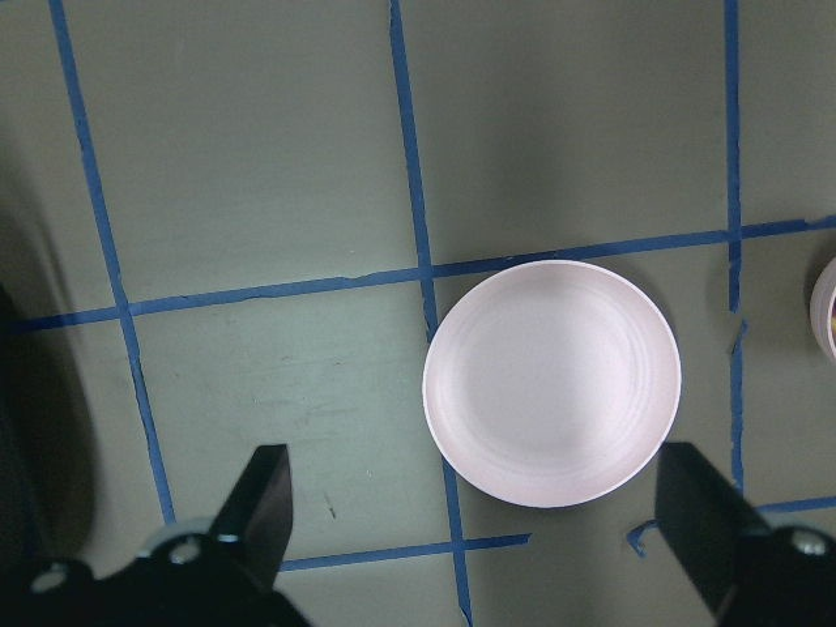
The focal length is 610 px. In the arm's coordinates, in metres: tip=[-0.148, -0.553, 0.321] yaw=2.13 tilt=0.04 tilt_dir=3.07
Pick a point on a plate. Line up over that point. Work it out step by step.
Plate: pixel (551, 383)
Spot straight below the gripper: (443, 288)
Offset right in the picture ≈ 0.086 m
Offset up in the picture ≈ -0.079 m
Picture right, in the arm's axes = (cos(yaw), sin(yaw)) = (cos(2.13), sin(2.13)) = (-0.531, 0.848)
Picture up, in the arm's axes = (-sin(yaw), cos(yaw)) = (-0.848, -0.531)
Move = offset right × picture right + offset up × picture up = 0.086 × (-0.531, 0.848) + (-0.079) × (-0.848, -0.531) = (0.021, 0.115) m
Goal = tip + move = (-0.148, -0.553) + (0.021, 0.115) = (-0.127, -0.438) m
Length of the move = √(0.021² + 0.115²) = 0.117 m
Lined up before the move (within 0.02 m)? 0.117 ≥ 0.02, so no
